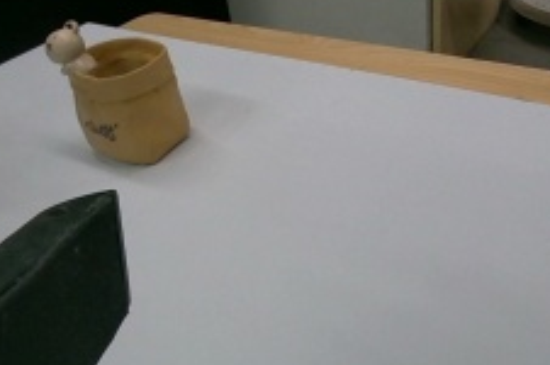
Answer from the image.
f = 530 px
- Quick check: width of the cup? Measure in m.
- About 0.077 metres.
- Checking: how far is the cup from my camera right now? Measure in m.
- About 0.373 metres.
